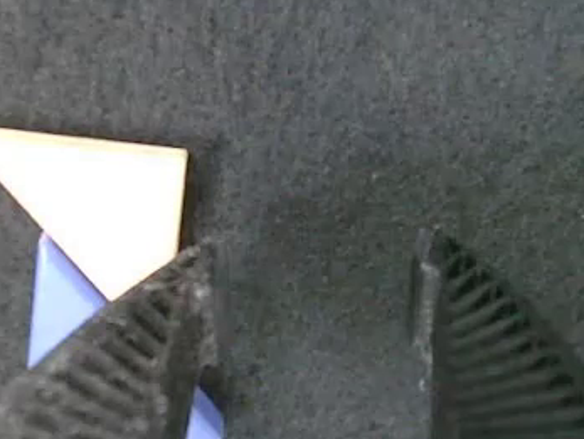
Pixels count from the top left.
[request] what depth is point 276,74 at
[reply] 12.5 centimeters.
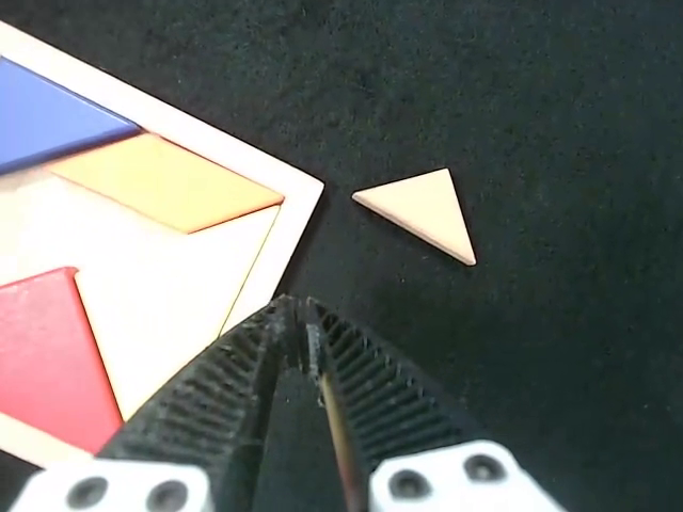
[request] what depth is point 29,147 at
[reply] 15.9 centimeters.
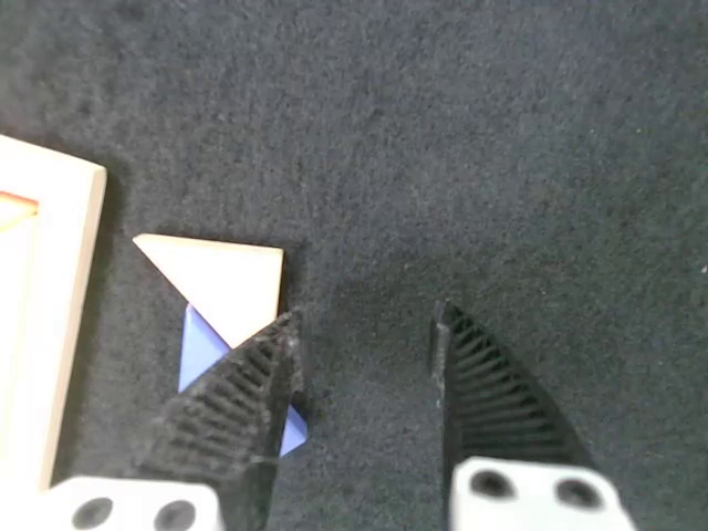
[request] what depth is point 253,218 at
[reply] 12.7 centimeters.
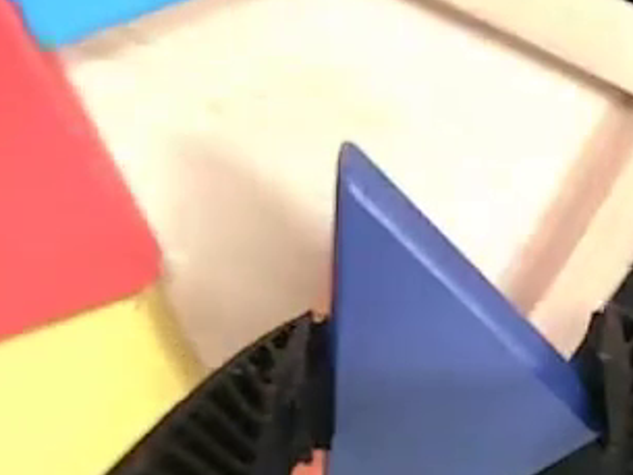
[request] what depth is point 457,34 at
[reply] 12.7 centimeters.
